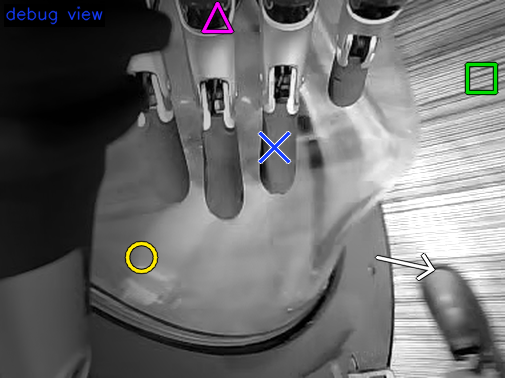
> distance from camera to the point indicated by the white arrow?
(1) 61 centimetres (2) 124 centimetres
(1) 61 centimetres
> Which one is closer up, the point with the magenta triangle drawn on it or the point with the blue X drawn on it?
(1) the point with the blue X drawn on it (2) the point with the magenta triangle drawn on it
(2) the point with the magenta triangle drawn on it
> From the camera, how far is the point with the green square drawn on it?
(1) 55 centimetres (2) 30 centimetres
(1) 55 centimetres
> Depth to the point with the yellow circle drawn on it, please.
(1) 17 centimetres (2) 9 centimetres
(1) 17 centimetres
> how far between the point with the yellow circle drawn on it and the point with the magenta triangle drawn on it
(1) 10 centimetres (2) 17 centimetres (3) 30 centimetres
(1) 10 centimetres
